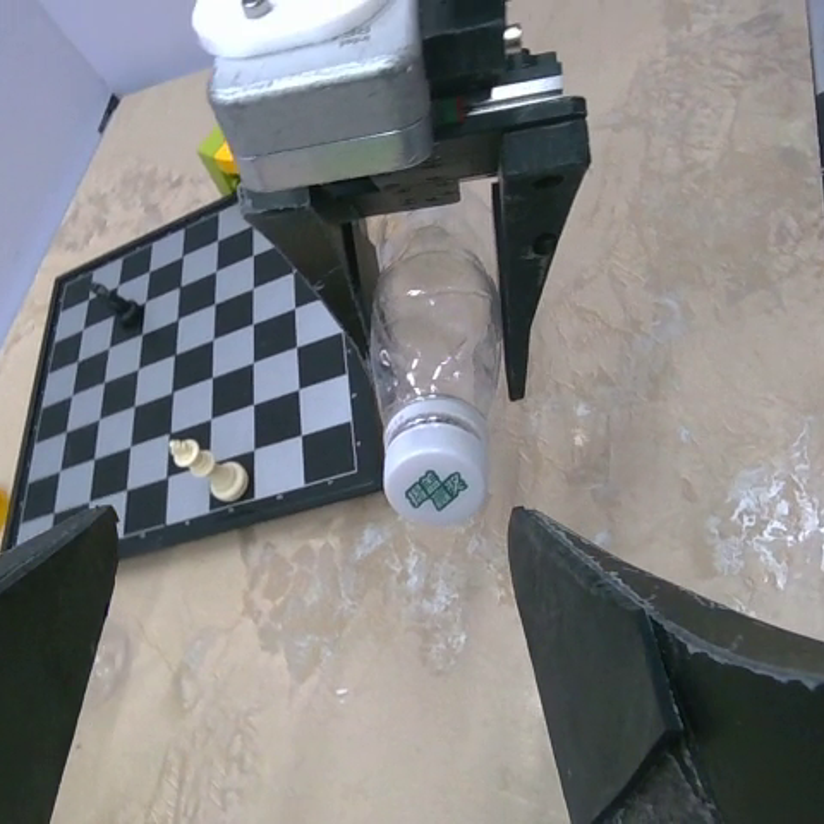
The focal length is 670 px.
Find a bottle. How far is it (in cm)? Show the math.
Pixel: (436, 301)
Endpoints: (373, 375), (498, 375)
Span in the image = 498 - 373 = 125 px
Actual span ≈ 4.0 cm
Depth = focal length * actual span / span in the image = 670 * 4.0 / 125 = 21.4 cm
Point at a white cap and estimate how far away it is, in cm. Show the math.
Pixel: (436, 459)
Endpoints: (436, 399), (436, 524)
Span in the image = 524 - 399 = 125 px
Actual span ≈ 3.7 cm
Depth = focal length * actual span / span in the image = 670 * 3.7 / 125 = 19.8 cm
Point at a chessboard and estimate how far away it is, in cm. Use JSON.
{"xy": [236, 361], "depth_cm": 49.1}
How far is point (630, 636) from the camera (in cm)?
8.7
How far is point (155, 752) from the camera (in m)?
0.399
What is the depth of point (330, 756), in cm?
35.4
